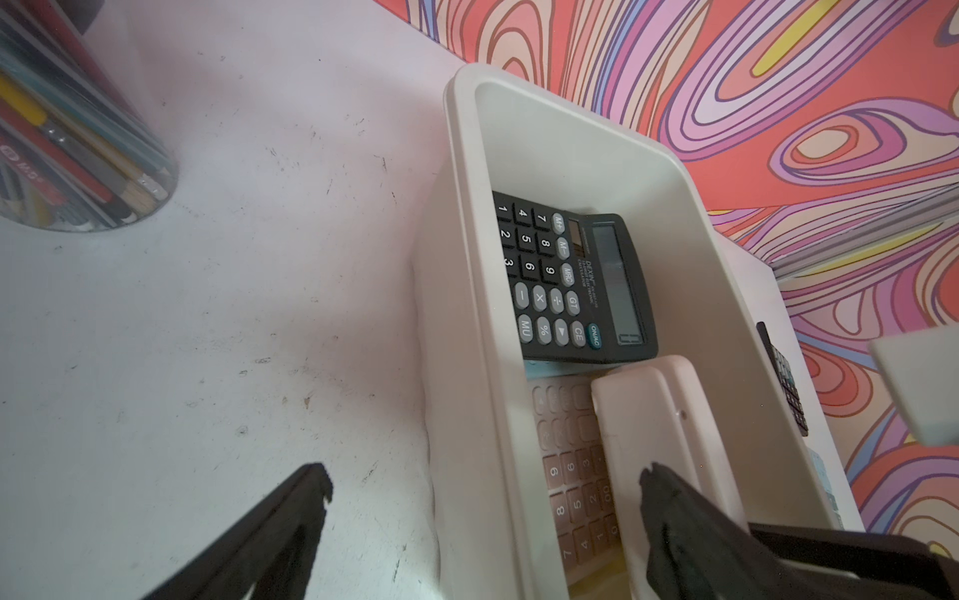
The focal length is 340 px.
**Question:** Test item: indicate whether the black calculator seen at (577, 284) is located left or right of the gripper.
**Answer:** right

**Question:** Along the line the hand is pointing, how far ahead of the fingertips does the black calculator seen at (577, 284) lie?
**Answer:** 0.164 m

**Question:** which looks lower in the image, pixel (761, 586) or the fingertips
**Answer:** pixel (761, 586)

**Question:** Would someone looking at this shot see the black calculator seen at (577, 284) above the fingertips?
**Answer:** yes

